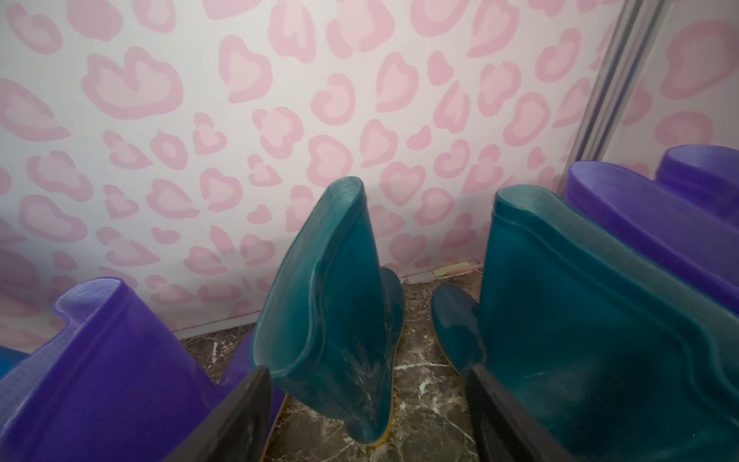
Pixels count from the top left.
**Question:** What is the fingertip distance to the corner purple boots at (639, 224)?
**Answer:** About 19.6 cm straight-line.

